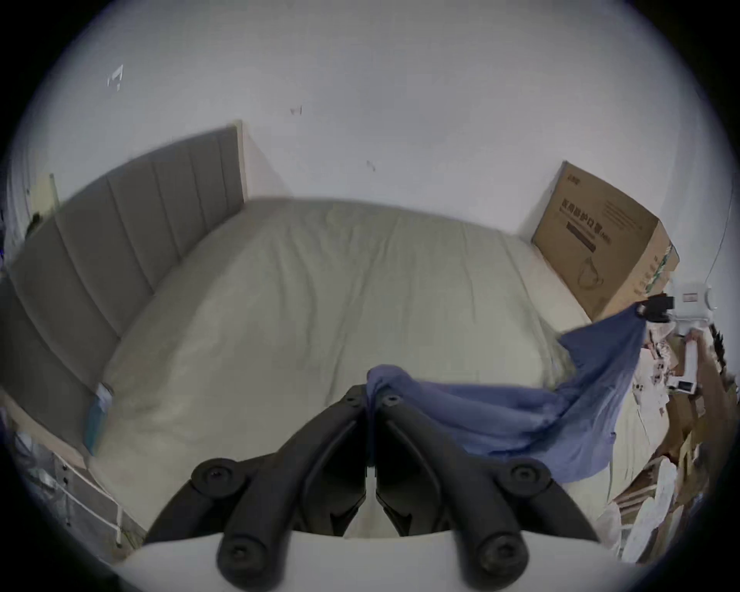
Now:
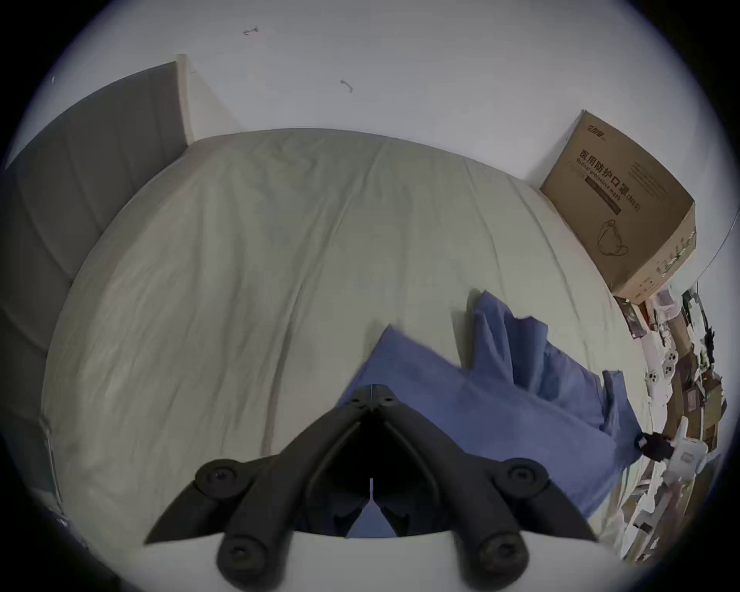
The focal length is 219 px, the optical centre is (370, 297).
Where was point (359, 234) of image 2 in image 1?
[383, 284]
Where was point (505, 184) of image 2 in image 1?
[495, 241]
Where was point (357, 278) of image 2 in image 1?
[381, 309]
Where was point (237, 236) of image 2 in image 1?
[308, 281]
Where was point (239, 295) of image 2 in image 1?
[314, 314]
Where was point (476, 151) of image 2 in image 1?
[473, 215]
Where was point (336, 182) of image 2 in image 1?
[367, 249]
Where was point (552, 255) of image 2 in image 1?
[525, 294]
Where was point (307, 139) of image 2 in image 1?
[343, 211]
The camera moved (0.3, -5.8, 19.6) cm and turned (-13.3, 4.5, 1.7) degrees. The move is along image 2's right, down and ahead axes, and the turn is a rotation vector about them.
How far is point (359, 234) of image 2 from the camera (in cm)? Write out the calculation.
Same point in image 1: (383, 284)
Lens distortion: small
Corrected for the turn = (383, 284) rotated by (13.3, -4.5, -1.7) degrees = (365, 231)
Disparity in x = 365 - 359 = 6 px, too small to triangulate
Depth: about 30.4 cm
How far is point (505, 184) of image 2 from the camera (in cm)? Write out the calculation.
Same point in image 1: (495, 241)
Lens distortion: too large to triangulate
Depth: about 59.5 cm
